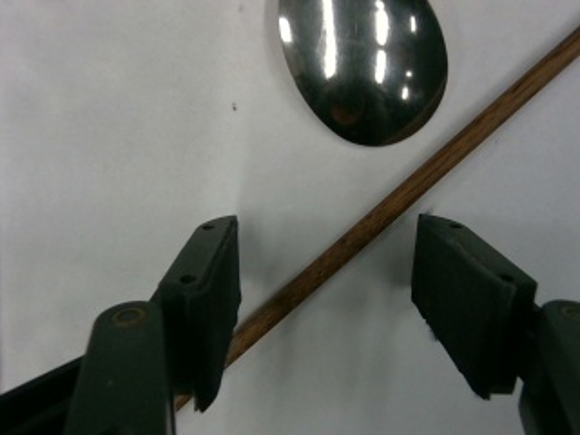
Find out if the spot at (153,169) is farther than 0.049m from the camera
yes
Work out how far the spot at (100,290) is from the camera's viewpoint. Give it in m. A rough figure will do.
0.12
Tell me which of the spot at (568,80) and the spot at (327,417) sits nearer to the lens.
spot at (568,80)
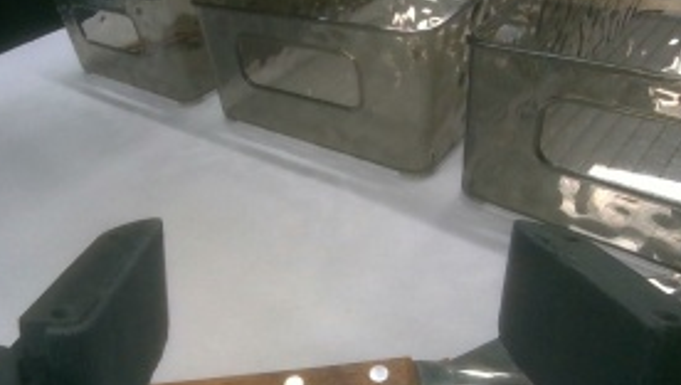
Find out if the spot at (450,92) is farther than 0.7m from the camera
no
Work out how far the spot at (201,322) is from the camera's viewpoint. Give it in m. A rough figure will do.
0.21
Tell me which of the spot at (3,90) and the spot at (450,188) sits nearer to the lens.
spot at (450,188)
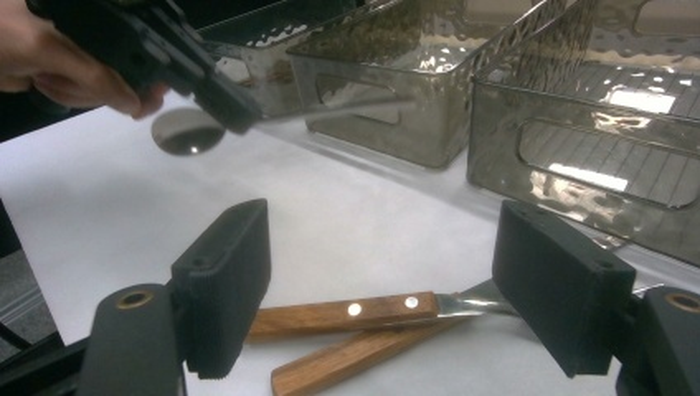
Find out if the spot at (273,315) is farther than 0.4m from the camera
no
Work out how far the spot at (255,68) is from the camera's viewpoint. Give it in m. A rough figure will do.
0.35
Tell me which of the spot at (124,94) and the spot at (131,243) sits nearer to the lens.
spot at (124,94)
